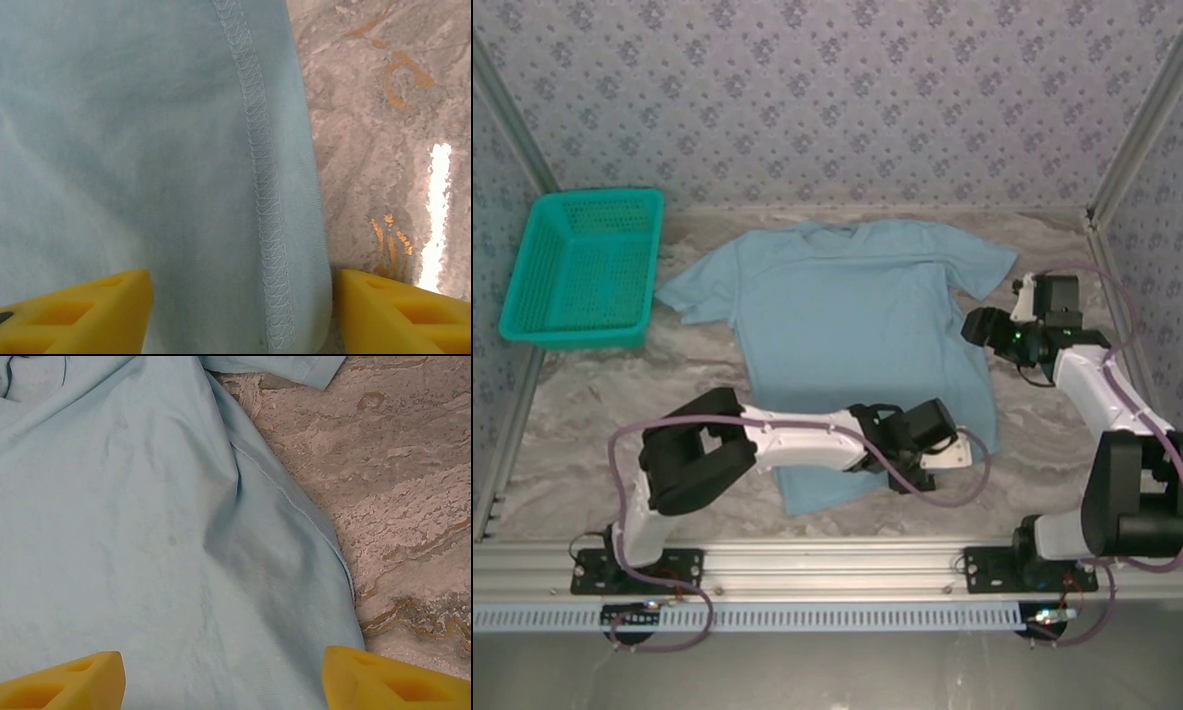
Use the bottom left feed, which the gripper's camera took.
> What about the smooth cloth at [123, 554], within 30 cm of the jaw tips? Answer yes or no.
Yes
